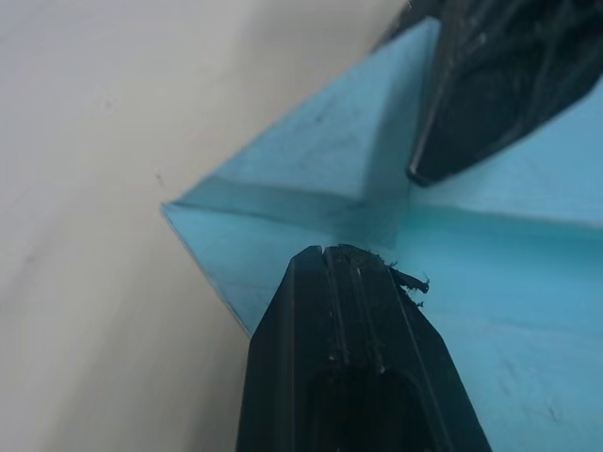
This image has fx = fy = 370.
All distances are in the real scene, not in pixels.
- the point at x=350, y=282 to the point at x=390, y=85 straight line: 5.5 cm.
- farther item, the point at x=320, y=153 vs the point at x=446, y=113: The point at x=320, y=153.
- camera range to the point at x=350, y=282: 7.0 cm.
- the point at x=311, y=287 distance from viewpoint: 6.8 cm.
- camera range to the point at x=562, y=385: 8.6 cm.
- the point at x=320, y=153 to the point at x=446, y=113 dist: 3.8 cm.
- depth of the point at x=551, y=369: 8.8 cm.
